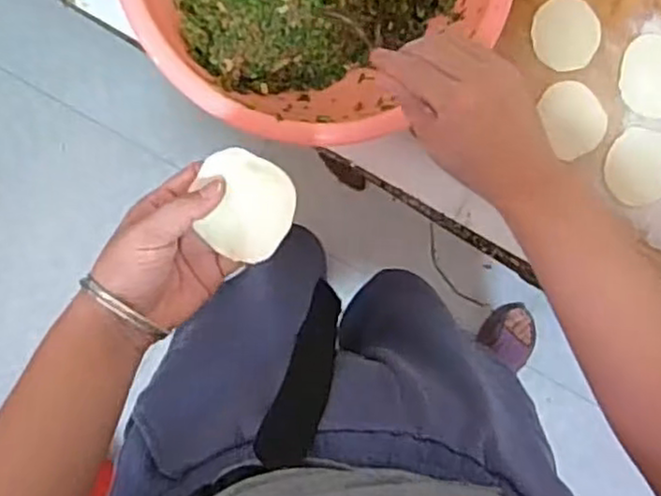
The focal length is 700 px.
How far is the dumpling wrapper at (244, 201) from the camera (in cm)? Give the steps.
Opposite edges: (243, 148), (243, 263)
Physical span ≈ 7.2 cm
Span in pixels = 263 − 148 = 115 px
Depth = focal length × physical span / span in pixels = 700 × 7.2 / 115 = 43.8 cm
